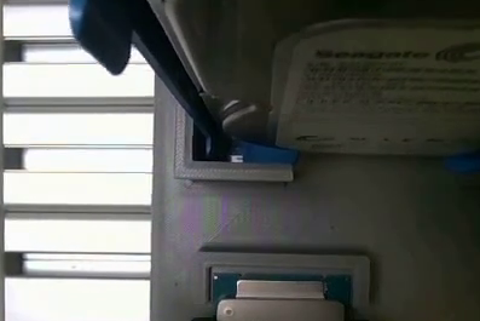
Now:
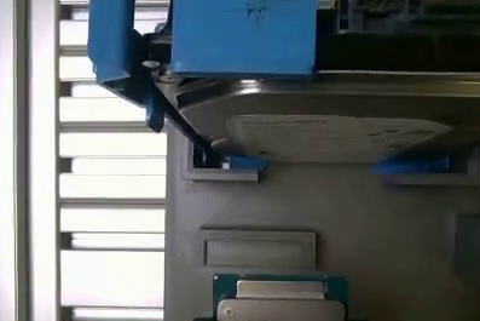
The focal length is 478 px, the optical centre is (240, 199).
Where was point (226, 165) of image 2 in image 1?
[238, 158]
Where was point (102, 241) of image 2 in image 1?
[62, 264]
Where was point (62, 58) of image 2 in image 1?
[6, 8]
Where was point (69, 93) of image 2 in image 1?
[18, 58]
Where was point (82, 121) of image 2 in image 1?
[35, 97]
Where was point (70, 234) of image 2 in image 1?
[20, 254]
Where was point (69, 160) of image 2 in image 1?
[17, 152]
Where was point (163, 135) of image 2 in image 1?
[149, 115]
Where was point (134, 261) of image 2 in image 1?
[106, 290]
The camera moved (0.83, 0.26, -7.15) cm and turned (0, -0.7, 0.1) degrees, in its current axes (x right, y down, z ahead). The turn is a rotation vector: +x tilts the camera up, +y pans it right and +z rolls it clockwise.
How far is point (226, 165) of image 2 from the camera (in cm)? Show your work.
Same point in image 1: (238, 158)
Lens distortion: small
Without the rotation = (238, 158) rotated by (0, 0.7, -0.1) degrees = (244, 158)
Shift in x = 244 − 226 = 18 px
Pixels from centre = 244 − 240 = 4 px
Depth = (focal length × move right − pixels from centre × move ahead) ÷ shift = (478 × 0.83 − 4 × (-7.15)) ÷ 18 = (396.74 − (-28.6)) ÷ 18 = 425.34 ÷ 18 = 23.6 cm
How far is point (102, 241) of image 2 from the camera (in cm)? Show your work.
Same point in image 1: (62, 264)
Lens distortion: small
Without the rotation = (62, 264) rotated by (0, 0.7, -0.1) degrees = (69, 264)
Shift in x = 69 − 102 = -33 px
Pixels from centre = 69 − 240 = -171 px
Depth = (focal length × move right − pixels from centre × move ahead) ÷ shift = (478 × 0.83 − (-171) × (-7.15)) ÷ (-33) = (396.74 − 1222.65) ÷ (-33) = -825.91 ÷ (-33) = 25.0 cm
